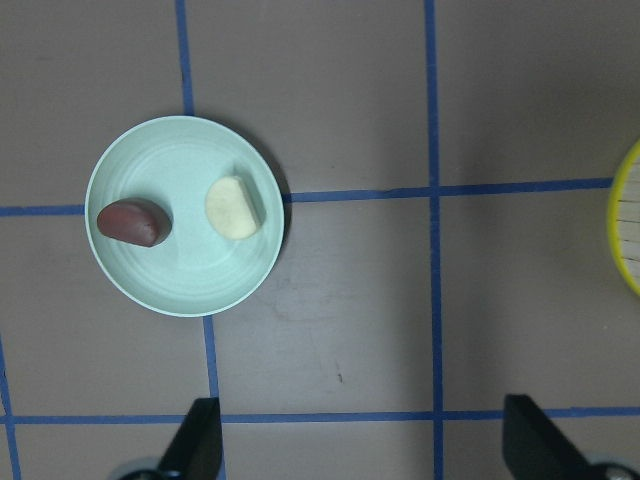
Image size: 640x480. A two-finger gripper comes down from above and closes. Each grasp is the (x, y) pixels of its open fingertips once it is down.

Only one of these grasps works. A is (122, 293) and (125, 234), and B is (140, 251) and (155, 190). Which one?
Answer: B

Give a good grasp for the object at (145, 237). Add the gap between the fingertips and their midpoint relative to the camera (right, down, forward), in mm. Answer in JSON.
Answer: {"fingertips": [[135, 248], [146, 189]], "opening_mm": 63, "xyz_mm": [-187, -20, 471]}

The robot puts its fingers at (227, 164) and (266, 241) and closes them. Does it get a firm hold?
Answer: Yes

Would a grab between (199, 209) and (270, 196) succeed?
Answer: Yes

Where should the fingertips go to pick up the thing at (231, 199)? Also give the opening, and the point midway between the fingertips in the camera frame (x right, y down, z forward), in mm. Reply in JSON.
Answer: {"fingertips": [[211, 173], [262, 243]], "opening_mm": 86, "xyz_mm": [-88, -30, 465]}

